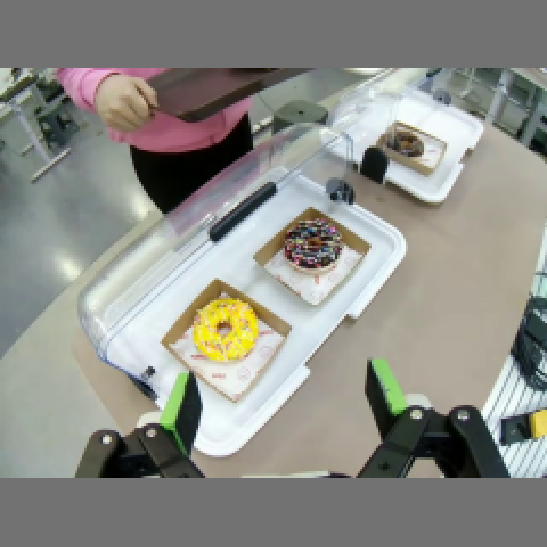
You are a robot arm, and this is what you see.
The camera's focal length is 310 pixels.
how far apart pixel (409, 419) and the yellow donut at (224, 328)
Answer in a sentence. The estimated distance from the yellow donut at (224, 328) to pixel (409, 419) is 36.3 cm.
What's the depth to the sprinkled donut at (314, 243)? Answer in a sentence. The sprinkled donut at (314, 243) sits 47.3 cm from the camera.
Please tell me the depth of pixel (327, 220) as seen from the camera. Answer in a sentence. Pixel (327, 220) is at a depth of 50.9 cm.
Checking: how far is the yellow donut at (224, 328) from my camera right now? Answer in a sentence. The camera's distance to the yellow donut at (224, 328) comes out to 43.0 cm.
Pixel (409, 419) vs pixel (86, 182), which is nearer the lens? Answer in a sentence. From the camera's viewpoint, the closer of pixel (409, 419) and pixel (86, 182) is pixel (409, 419).
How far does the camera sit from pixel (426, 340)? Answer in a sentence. The distance from the camera to pixel (426, 340) is 42.7 cm.
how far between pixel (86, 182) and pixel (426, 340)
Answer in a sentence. The direct distance between pixel (86, 182) and pixel (426, 340) works out to 258.8 cm.
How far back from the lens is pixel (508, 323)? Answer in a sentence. Pixel (508, 323) has a depth from the camera of 42.3 cm.
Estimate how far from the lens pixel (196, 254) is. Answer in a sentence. The camera is separated from pixel (196, 254) by 32.6 cm.
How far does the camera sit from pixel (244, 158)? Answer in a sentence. The camera's distance to pixel (244, 158) comes out to 38.5 cm.
